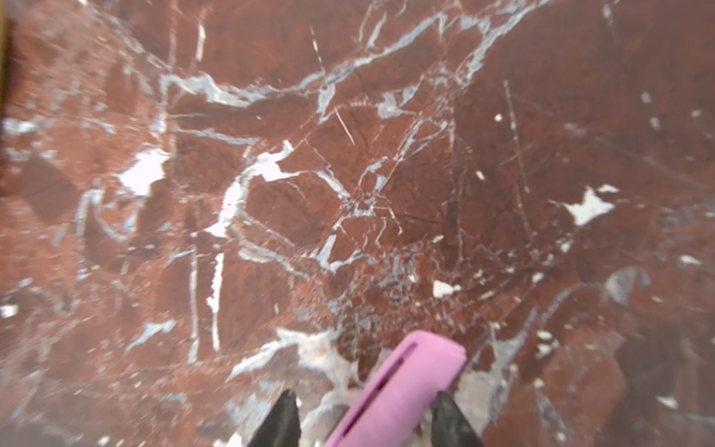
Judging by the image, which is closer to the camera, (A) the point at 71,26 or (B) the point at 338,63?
(B) the point at 338,63

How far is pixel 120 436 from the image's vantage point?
0.127 meters

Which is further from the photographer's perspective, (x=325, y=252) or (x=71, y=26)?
(x=71, y=26)

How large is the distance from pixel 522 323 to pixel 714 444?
56mm

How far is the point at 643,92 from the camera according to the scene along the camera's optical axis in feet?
0.337

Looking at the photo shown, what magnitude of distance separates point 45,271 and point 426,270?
15.0 cm

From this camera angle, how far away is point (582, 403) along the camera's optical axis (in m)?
0.101

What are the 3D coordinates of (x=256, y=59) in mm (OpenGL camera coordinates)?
(-38, 58, -127)

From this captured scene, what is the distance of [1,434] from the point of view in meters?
0.137

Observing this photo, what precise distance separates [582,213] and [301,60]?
10.6 cm

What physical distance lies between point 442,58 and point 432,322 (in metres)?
0.083

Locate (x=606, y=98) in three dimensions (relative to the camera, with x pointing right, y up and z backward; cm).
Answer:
(7.8, 3.7, -10.4)

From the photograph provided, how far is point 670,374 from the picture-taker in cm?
9.7

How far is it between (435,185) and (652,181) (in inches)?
2.52

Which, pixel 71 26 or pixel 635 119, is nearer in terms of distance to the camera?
pixel 635 119

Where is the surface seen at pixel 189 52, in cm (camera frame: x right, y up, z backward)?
(-6.6, 6.3, -13.2)

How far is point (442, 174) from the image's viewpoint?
112 mm

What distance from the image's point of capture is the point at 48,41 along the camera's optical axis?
5.71 inches

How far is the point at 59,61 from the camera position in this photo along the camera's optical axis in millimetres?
143

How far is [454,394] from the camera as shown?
10.7 centimetres
